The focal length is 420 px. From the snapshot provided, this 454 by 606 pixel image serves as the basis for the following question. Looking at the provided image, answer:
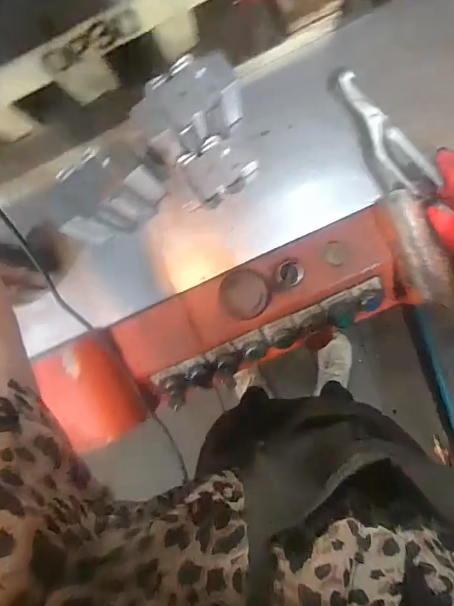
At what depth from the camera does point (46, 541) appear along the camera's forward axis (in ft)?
0.595

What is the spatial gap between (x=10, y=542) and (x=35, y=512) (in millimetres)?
15

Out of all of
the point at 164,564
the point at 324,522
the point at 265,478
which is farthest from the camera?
the point at 265,478

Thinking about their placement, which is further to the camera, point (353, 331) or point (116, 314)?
point (353, 331)

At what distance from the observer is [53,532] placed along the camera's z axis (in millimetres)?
186

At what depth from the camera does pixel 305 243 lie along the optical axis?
0.490 metres

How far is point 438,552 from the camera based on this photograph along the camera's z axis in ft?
0.772

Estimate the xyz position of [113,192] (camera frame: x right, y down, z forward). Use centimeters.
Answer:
(-12.2, -11.8, 44.9)

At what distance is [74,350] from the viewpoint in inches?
20.02

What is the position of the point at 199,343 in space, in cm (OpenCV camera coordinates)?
(-3.5, 5.1, 52.2)

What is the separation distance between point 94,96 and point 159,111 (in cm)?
10.3

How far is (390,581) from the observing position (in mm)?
211

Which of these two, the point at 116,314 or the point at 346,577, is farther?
the point at 116,314

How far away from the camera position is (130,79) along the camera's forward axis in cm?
48.3

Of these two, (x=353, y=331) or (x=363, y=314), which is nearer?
(x=363, y=314)

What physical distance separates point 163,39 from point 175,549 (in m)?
0.454

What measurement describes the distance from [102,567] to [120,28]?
17.02 inches

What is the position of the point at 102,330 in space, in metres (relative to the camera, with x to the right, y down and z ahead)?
(-0.154, 0.034, 0.516)

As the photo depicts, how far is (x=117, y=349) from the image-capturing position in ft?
1.697

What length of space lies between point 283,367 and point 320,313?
0.822 m

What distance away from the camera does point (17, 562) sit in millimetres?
170

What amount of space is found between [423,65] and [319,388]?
84.6 centimetres

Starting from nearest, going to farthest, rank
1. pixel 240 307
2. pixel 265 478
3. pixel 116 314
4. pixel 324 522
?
pixel 324 522
pixel 265 478
pixel 240 307
pixel 116 314
